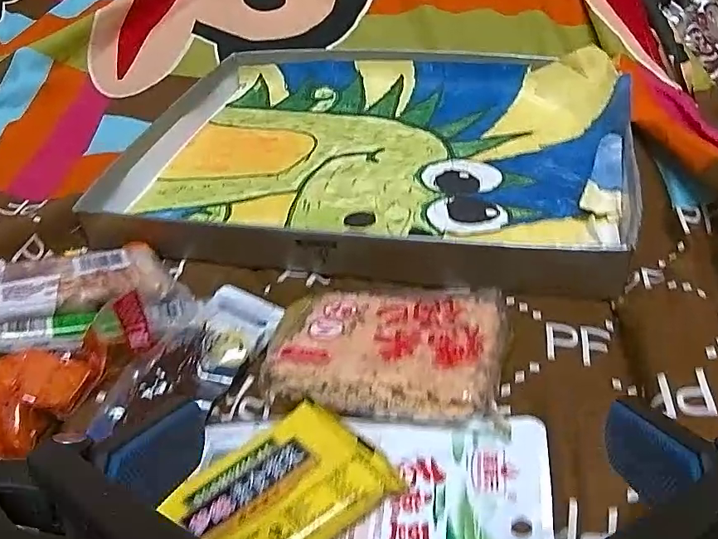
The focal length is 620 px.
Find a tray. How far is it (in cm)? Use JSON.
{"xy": [348, 258], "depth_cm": 33.5}
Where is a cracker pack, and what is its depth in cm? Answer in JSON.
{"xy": [390, 353], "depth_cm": 25.6}
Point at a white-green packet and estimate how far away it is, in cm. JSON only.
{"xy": [464, 498], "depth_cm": 21.0}
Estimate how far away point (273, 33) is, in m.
0.587
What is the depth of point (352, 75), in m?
0.533
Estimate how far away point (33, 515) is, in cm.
7.4
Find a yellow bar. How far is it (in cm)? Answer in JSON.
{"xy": [282, 482], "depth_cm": 20.0}
